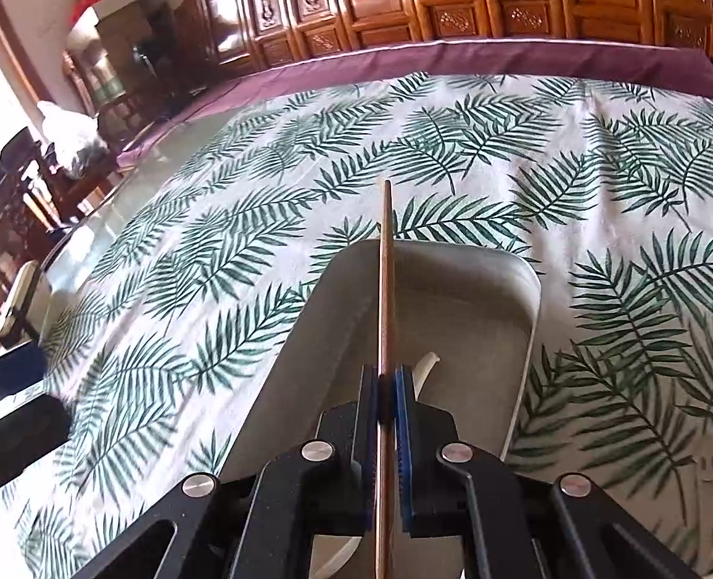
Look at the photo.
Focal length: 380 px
i need the depth for the point at (501, 235)
Measure in millimetres. No need to be exact.
=> About 263 mm from the camera.
Determine whether the point at (585, 355) is located at a distance greater than 120 mm from the camera. (Y/N)
=> Y
Is the point at (157, 460) or is the point at (576, 98) the farther one from the camera?
=> The point at (576, 98), it's more distant.
How far off is the point at (187, 84) from whoever took this picture, in millimetres? No need to be exact.
=> It's 1481 mm away.
I'm trying to tell which is farther from the camera, the point at (154, 19) or the point at (700, 406).
=> Farther: the point at (154, 19)
Estimate the real-world distance between the point at (187, 84) and the point at (700, 406). Measure in millimetres. No need to be exact.
=> Close to 1965 mm.
